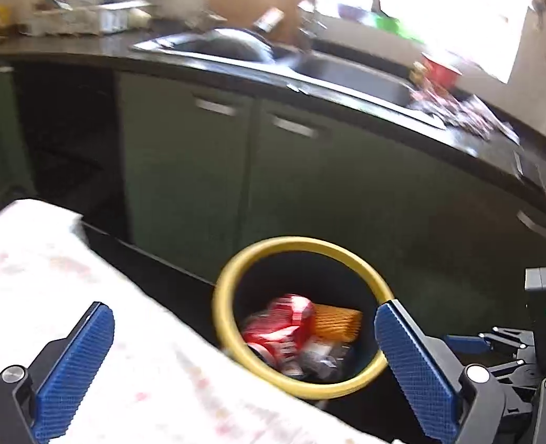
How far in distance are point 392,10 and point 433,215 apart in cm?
80.3

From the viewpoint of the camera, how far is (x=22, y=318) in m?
0.238

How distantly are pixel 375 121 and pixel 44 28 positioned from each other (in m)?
1.385

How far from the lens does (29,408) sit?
0.167 feet

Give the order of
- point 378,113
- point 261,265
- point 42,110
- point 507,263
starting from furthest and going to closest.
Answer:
point 42,110 → point 507,263 → point 378,113 → point 261,265

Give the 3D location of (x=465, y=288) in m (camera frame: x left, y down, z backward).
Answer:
(-0.526, 0.177, -0.751)

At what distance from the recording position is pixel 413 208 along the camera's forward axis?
2.244 feet

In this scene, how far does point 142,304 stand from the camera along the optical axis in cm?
29.2

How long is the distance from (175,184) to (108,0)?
0.994 metres

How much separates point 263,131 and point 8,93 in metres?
1.091

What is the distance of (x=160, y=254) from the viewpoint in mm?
1117

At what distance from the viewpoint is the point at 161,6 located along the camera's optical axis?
1.077 meters

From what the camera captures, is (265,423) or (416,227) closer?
(265,423)

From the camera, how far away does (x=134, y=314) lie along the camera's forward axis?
0.280 meters

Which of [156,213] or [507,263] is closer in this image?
[507,263]

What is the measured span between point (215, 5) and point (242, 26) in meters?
0.151

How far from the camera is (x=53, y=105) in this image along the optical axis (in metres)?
0.861

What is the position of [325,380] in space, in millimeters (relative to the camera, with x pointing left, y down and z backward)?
(-77, 220, -409)

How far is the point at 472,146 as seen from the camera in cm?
60.2

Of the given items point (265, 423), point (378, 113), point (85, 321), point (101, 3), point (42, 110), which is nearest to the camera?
point (85, 321)

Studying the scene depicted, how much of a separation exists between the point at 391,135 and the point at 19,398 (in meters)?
0.666

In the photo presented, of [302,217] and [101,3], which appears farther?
[101,3]

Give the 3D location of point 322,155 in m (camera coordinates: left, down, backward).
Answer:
(-0.109, -0.143, -0.690)
